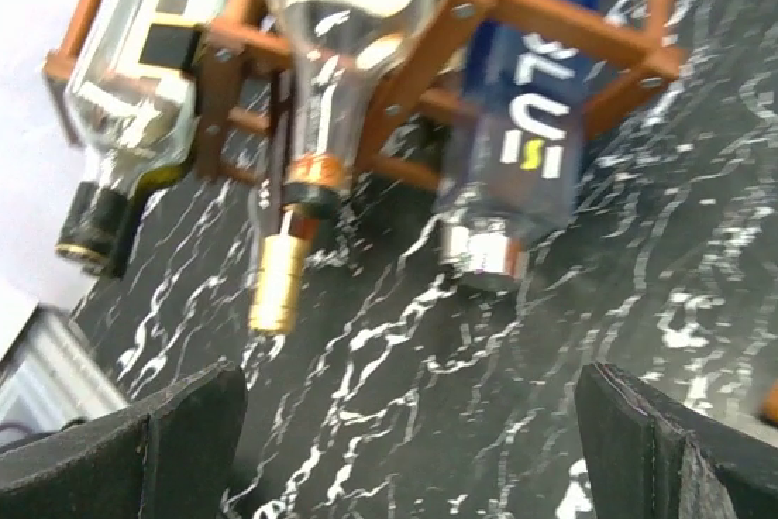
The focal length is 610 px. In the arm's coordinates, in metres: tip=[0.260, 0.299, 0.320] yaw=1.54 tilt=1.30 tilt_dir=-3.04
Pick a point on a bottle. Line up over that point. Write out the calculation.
Bottle: pixel (128, 92)
Spot straight below the gripper: (624, 488)
Error right in the image ≈ -0.226 m
Error up in the image ≈ 0.220 m
Image right, in the arm's axes = (cos(yaw), sin(yaw)) = (cos(1.54), sin(1.54)) = (0.031, 1.000)
Image up, in the arm's axes = (-sin(yaw), cos(yaw)) = (-1.000, 0.031)
Move = error right × image right + error up × image up = -0.226 × (0.031, 1.000) + 0.220 × (-1.000, 0.031) = (-0.227, -0.219) m
Target = tip + move = (0.260, 0.299) + (-0.227, -0.219) = (0.033, 0.080) m
Distance to move = √((-0.227)² + (-0.219)²) = 0.315 m
Lined up before moving (within 0.02 m)? 0.315 ≥ 0.02, so no
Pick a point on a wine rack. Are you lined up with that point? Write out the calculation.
Wine rack: pixel (245, 54)
Spot straight below the gripper: (624, 488)
Error right in the image ≈ -0.149 m
Error up in the image ≈ 0.231 m
Image right, in the arm's axes = (cos(yaw), sin(yaw)) = (cos(1.54), sin(1.54)) = (0.031, 1.000)
Image up, in the arm's axes = (-sin(yaw), cos(yaw)) = (-1.000, 0.031)
Move = error right × image right + error up × image up = -0.149 × (0.031, 1.000) + 0.231 × (-1.000, 0.031) = (-0.236, -0.142) m
Target = tip + move = (0.260, 0.299) + (-0.236, -0.142) = (0.024, 0.157) m
Distance to move = √((-0.236)² + (-0.142)²) = 0.275 m
Lined up (within 0.02 m)? 0.275 ≥ 0.02, so no
